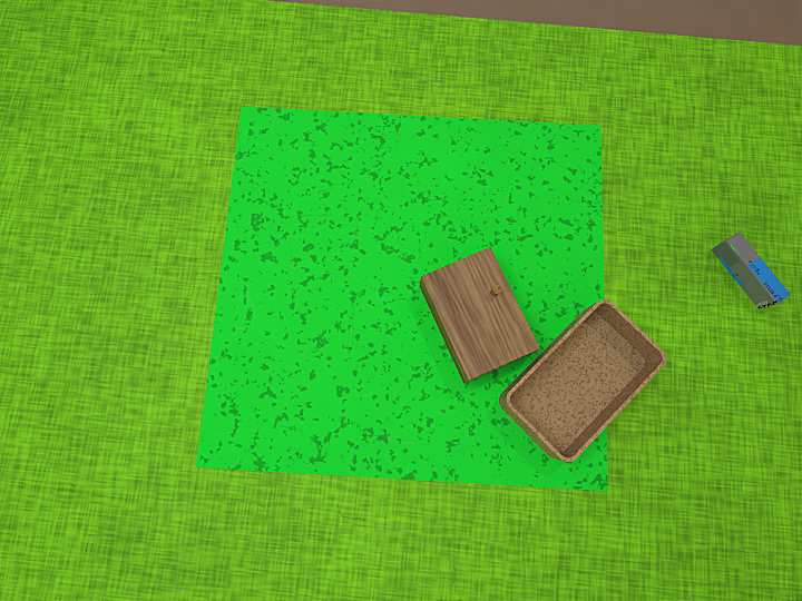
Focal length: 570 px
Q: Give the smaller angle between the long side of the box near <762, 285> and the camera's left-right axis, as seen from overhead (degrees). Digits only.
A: 57
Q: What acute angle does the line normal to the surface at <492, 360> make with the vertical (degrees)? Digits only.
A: 0
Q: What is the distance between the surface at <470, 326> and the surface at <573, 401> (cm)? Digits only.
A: 10.0
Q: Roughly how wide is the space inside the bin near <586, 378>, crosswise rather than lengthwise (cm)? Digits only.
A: 5.9
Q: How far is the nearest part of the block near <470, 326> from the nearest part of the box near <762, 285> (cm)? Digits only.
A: 17.2
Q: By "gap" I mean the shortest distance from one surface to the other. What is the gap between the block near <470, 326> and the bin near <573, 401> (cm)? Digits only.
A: 0.5
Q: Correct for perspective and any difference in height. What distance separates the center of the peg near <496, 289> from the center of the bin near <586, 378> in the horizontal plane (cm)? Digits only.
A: 8.9
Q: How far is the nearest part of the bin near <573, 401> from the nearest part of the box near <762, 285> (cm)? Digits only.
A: 9.9
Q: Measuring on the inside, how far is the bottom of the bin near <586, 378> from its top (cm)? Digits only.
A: 2.9
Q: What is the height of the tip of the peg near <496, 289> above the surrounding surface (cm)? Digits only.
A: 1.1
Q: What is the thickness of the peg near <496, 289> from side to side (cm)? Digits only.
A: 0.6
